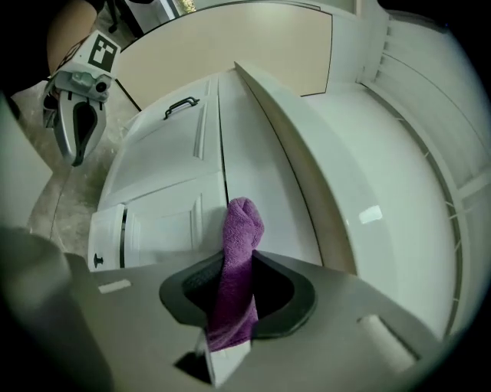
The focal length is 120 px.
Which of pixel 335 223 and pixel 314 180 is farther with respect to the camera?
pixel 314 180

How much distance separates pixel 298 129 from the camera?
11.3 centimetres

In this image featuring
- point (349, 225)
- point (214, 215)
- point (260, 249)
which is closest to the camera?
point (349, 225)

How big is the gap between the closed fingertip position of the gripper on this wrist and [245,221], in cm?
2.8

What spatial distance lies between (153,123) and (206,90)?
22.4 cm

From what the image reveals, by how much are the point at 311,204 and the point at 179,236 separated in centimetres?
17.4

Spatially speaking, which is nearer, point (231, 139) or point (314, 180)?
point (314, 180)

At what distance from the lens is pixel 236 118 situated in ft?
0.69

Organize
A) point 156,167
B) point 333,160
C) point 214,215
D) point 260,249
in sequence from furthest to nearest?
point 156,167
point 214,215
point 260,249
point 333,160

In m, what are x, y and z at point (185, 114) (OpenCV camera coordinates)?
(-0.173, -0.231, 0.275)

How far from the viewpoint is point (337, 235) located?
3.26 inches

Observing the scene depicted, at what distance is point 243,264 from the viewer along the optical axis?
85mm

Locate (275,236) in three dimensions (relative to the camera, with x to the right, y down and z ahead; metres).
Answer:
(0.033, 0.048, 0.122)

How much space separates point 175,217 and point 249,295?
0.462 feet

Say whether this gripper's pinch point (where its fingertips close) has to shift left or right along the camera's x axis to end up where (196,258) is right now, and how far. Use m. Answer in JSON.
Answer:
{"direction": "left", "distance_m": 0.053}

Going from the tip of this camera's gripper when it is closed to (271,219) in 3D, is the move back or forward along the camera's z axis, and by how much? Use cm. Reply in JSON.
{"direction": "forward", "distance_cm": 2.3}

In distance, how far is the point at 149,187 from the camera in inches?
7.53

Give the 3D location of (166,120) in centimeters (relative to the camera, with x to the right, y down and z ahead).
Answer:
(-25.6, -23.9, 29.5)

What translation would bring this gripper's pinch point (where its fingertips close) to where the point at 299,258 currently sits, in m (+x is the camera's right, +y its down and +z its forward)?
(0.066, 0.017, 0.003)

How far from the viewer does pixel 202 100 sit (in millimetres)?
289

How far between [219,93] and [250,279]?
44.5 cm

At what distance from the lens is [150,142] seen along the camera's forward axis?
0.867 feet

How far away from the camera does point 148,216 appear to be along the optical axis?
166 millimetres

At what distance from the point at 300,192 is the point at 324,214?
43 mm

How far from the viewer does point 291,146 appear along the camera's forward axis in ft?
0.45

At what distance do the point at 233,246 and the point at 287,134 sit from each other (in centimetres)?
14.6

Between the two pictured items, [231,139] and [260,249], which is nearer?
[260,249]
